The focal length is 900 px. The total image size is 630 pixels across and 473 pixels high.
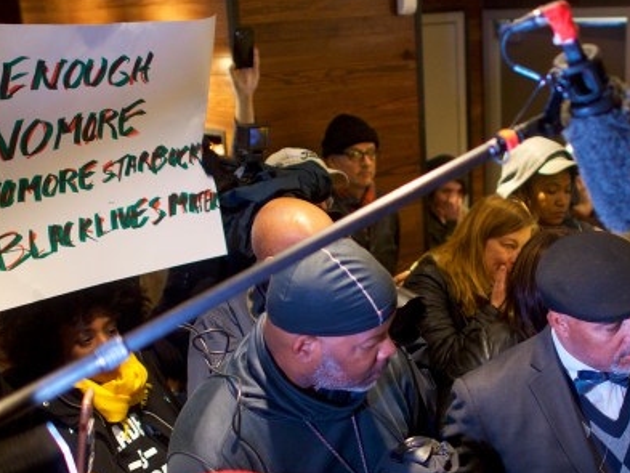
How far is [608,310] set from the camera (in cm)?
222

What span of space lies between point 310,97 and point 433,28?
102 inches

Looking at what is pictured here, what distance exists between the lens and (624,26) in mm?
6491

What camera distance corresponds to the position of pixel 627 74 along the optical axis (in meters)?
6.59

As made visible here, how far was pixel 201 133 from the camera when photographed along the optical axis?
280cm

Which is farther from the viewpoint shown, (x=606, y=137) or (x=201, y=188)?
(x=201, y=188)

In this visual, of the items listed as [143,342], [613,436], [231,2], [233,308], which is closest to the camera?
[143,342]

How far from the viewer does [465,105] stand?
7.83m

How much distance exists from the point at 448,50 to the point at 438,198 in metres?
2.86

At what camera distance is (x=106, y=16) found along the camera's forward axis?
6.10 meters

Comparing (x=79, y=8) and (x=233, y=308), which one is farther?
(x=79, y=8)

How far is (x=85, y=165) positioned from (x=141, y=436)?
82 cm

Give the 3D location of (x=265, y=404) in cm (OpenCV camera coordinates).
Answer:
(-12, 40, 216)

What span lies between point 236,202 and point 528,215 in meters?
1.16

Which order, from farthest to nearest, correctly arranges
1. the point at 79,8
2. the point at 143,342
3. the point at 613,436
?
the point at 79,8
the point at 613,436
the point at 143,342

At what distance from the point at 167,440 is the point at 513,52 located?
5.90m

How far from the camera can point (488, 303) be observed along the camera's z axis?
3.45m

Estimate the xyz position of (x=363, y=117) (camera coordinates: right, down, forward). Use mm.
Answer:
(301, -714, 5582)

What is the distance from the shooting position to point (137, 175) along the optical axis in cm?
263

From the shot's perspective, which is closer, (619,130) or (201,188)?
(619,130)

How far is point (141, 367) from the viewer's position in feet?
9.20

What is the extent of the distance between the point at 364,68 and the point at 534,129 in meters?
4.44

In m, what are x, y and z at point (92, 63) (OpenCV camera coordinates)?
(-0.59, -0.46, 2.55)
